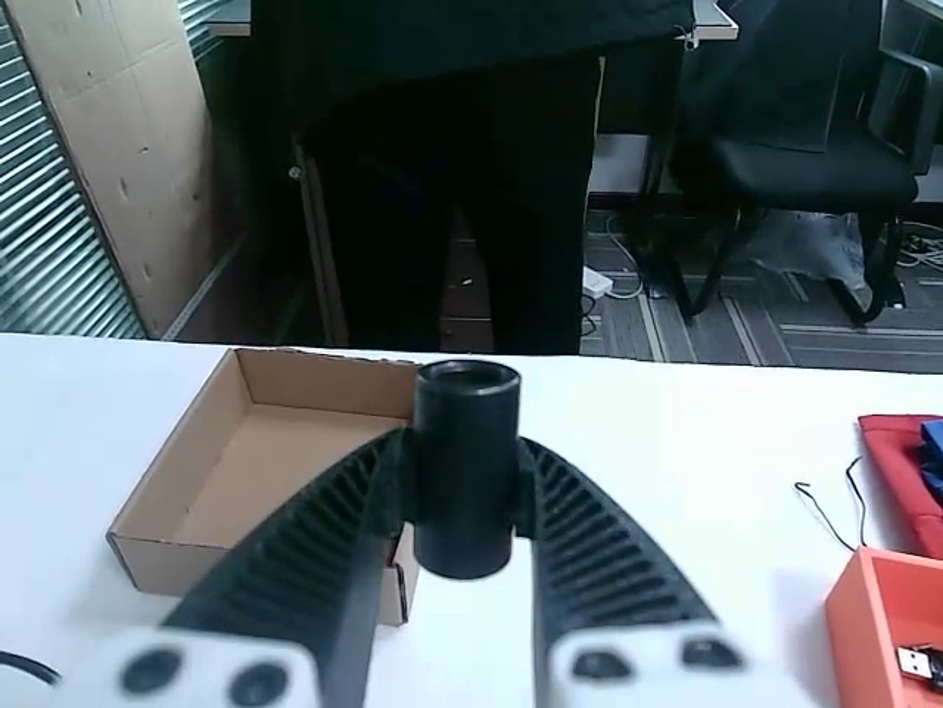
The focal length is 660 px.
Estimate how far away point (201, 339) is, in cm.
130.4
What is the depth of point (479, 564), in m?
0.13
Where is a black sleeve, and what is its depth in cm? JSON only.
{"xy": [467, 443], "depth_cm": 11.8}
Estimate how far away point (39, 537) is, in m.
0.38
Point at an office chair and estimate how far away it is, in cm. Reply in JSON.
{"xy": [803, 134], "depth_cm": 154.4}
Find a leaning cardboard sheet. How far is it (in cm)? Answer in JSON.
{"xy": [103, 177], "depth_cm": 104.1}
